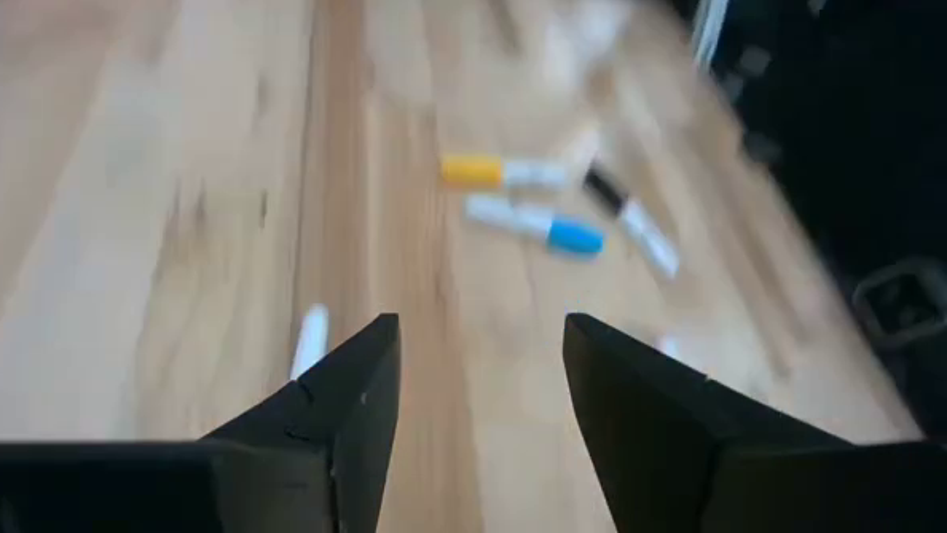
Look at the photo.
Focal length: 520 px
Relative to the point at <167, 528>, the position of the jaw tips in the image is higher.
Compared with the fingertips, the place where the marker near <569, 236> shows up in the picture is higher.
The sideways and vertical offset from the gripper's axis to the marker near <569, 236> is 6.3 centimetres to the right and 3.7 centimetres down.
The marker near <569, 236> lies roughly 19.6 centimetres from the fingertips.
